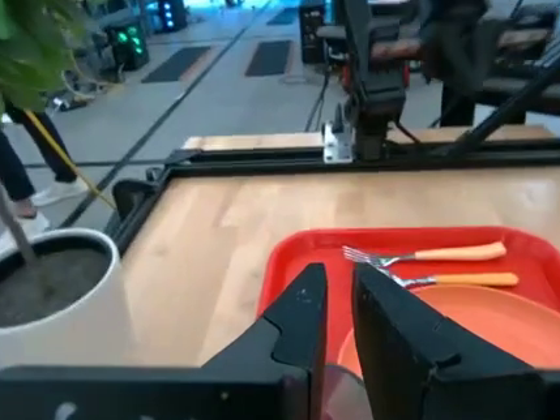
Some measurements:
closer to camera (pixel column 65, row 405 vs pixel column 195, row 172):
Pixel column 65, row 405.
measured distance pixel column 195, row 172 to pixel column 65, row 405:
30.1 inches.
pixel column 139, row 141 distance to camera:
123.4 inches.
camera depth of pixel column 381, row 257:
21.5 inches.
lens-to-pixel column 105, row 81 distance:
174.9 inches.
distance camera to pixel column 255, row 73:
166.8 inches.
